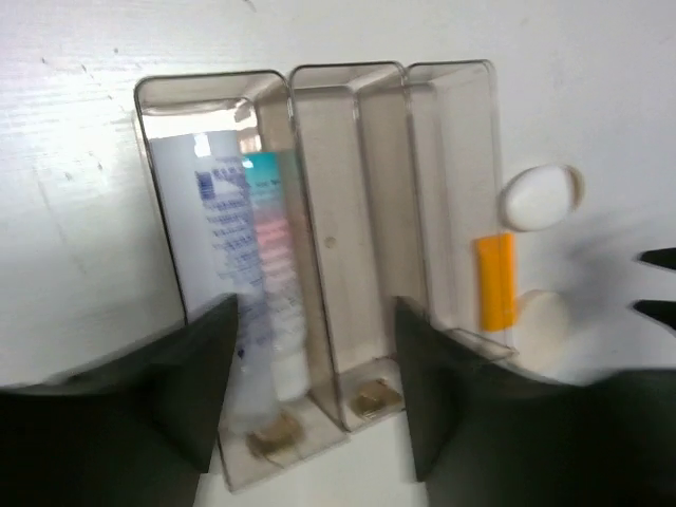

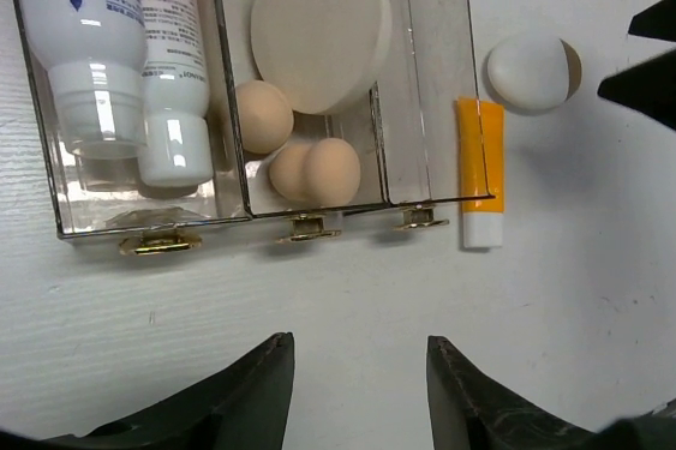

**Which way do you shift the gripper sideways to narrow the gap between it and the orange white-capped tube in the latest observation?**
right

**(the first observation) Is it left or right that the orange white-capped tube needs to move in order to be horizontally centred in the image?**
left

